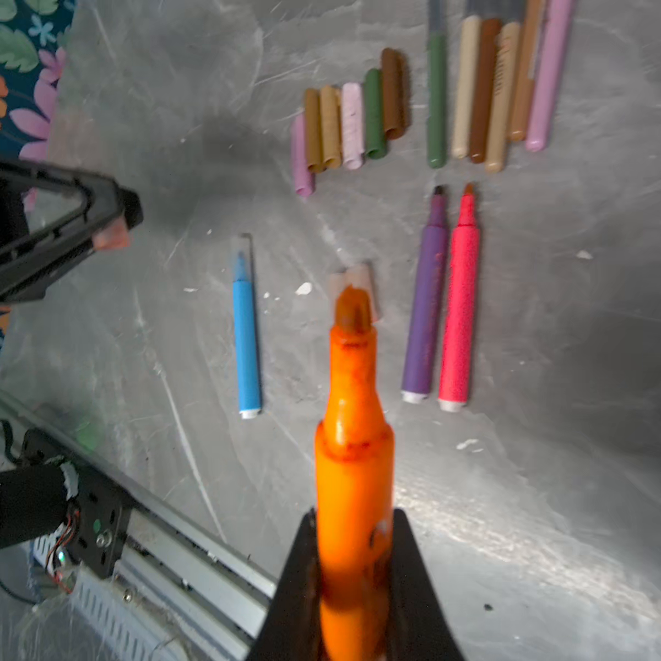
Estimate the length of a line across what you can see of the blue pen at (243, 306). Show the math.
Real size ~ 13.6 cm
Edge pixels: (240, 235), (250, 418)
Size in the image = sqrt((250 - 240)**2 + (418 - 235)**2) = 183 px
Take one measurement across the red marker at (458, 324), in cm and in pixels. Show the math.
Real size ~ 12.3 cm
Edge pixels: (452, 411), (470, 183)
Size in the image = sqrt((470 - 452)**2 + (411 - 183)**2) = 229 px
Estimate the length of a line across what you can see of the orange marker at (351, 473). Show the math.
Real size ~ 1.4 cm
Edge pixels: (316, 473), (393, 473)
Size in the image = 393 - 316 = 77 px
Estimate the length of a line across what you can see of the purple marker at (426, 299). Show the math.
Real size ~ 12.2 cm
Edge pixels: (414, 402), (440, 186)
Size in the image = sqrt((440 - 414)**2 + (402 - 186)**2) = 218 px
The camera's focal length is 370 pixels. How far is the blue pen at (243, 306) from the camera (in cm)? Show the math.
Distance = focal length * real size / size in the image = 370 * 13.6 / 183 = 27.5 cm
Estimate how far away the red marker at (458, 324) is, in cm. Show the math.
Distance = focal length * real size / size in the image = 370 * 12.3 / 229 = 19.9 cm
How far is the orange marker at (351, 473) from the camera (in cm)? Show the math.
Distance = focal length * real size / size in the image = 370 * 1.4 / 77 = 6.7 cm
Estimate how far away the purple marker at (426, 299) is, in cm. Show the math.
Distance = focal length * real size / size in the image = 370 * 12.2 / 218 = 20.7 cm
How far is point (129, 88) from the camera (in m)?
0.426
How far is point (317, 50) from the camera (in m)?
0.297
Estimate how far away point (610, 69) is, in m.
0.198
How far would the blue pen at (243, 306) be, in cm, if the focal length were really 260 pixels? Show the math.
Distance = focal length * real size / size in the image = 260 * 13.6 / 183 = 19.3 cm
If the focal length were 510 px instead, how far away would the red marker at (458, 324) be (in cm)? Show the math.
Distance = focal length * real size / size in the image = 510 * 12.3 / 229 = 27.4 cm
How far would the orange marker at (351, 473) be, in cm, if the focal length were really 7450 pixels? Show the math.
Distance = focal length * real size / size in the image = 7450 * 1.4 / 77 = 135.5 cm
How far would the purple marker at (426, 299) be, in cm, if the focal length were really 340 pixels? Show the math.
Distance = focal length * real size / size in the image = 340 * 12.2 / 218 = 19.0 cm
